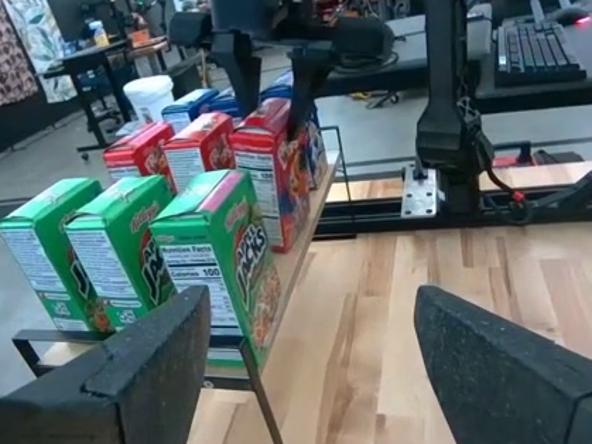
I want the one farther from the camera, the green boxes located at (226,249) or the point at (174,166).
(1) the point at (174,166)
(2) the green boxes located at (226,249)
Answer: 1
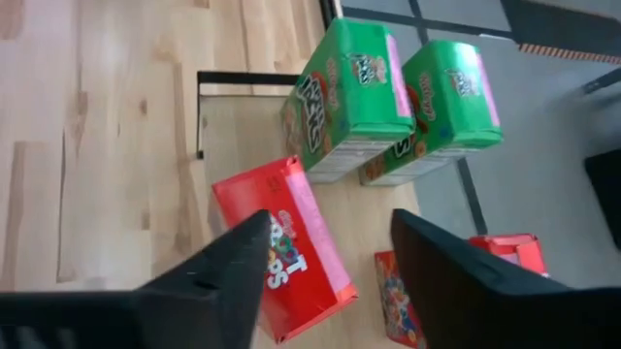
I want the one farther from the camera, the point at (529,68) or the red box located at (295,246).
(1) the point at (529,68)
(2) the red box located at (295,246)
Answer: 1
